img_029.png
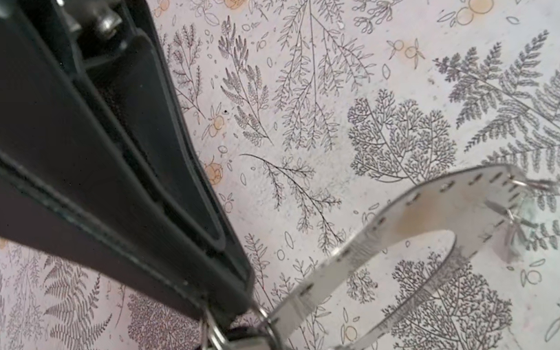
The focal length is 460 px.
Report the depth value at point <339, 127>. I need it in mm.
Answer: 312
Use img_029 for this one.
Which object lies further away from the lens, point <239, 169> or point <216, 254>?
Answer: point <239, 169>
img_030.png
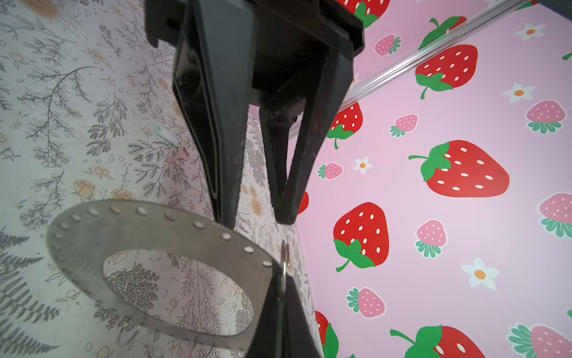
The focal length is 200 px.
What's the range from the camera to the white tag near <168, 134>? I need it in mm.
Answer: 350
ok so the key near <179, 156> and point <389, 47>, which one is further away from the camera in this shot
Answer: point <389, 47>
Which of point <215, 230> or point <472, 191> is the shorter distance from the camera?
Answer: point <215, 230>
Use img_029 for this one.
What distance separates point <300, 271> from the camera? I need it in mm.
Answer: 317
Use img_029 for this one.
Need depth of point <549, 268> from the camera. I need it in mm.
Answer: 249
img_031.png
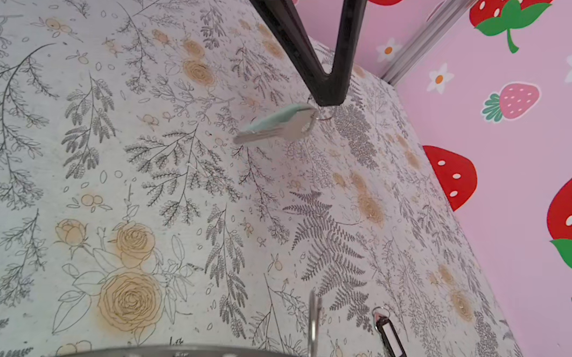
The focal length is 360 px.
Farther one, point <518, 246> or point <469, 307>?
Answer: point <518, 246>
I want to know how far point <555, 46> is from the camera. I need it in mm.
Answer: 581
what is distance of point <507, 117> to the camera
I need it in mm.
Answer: 622
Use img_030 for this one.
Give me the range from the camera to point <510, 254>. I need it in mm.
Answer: 456
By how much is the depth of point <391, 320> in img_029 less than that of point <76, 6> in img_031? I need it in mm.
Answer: 97
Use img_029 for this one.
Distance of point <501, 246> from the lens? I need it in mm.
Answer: 260
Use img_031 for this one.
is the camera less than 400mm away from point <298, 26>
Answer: Yes
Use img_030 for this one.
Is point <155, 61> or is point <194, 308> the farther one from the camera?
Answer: point <155, 61>
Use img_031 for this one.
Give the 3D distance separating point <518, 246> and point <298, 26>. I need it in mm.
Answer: 554
